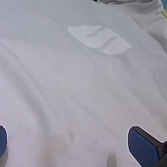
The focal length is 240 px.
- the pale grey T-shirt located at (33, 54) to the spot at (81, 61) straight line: 2.3 inches
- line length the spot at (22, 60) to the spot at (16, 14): 3.7 inches
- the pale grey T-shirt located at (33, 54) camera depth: 9.9 inches
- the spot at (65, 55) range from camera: 10.7 inches
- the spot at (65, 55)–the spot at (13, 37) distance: 2.5 inches
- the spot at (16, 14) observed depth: 11.7 inches
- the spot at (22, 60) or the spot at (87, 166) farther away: the spot at (22, 60)
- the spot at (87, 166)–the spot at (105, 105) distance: 2.9 inches
